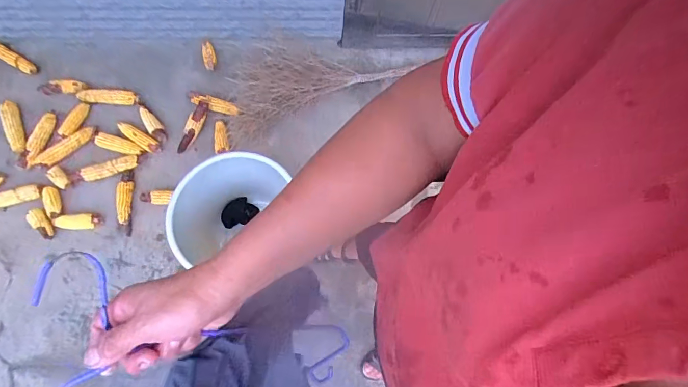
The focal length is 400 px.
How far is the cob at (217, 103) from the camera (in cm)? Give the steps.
Edge pixels: (188, 96), (240, 112)
Physical size ≈ 18.8 cm
Apparent size = √((240 - 188)² + (112 - 96)²) = 54 px
Distance = focal length · physical size / apparent size = 400 · 18.8 / 54 = 139.3 cm
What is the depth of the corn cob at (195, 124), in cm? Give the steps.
Edge pixels: (205, 102), (181, 153)
Physical size ≈ 19.2 cm
Apparent size = √((205 - 181)² + (153 - 102)²) = 56 px
Distance = focal length · physical size / apparent size = 400 · 19.2 / 56 = 137.1 cm
